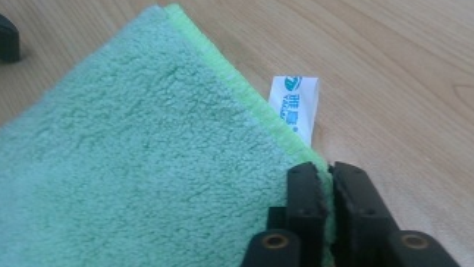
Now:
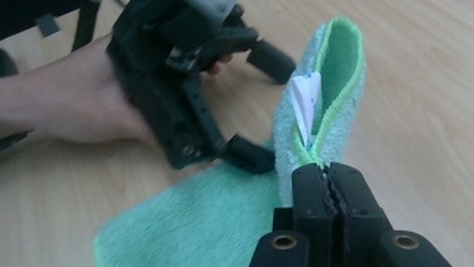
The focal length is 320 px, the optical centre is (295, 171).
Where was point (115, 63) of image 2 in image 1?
moved
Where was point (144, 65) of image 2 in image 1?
moved
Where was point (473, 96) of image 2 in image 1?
[319, 26]
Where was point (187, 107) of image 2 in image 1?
moved
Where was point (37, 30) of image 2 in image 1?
out of view
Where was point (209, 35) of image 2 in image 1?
moved
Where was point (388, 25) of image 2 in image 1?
out of view
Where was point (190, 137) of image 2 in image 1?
moved
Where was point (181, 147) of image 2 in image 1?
moved
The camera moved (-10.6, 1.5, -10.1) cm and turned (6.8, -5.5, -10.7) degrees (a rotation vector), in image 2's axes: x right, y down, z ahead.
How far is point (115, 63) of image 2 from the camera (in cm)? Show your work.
In image 1: it moved, so can't triangulate
Estimated depth ≈ 19.1 cm
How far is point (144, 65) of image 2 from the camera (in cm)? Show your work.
In image 1: it moved, so can't triangulate
Estimated depth ≈ 18.4 cm
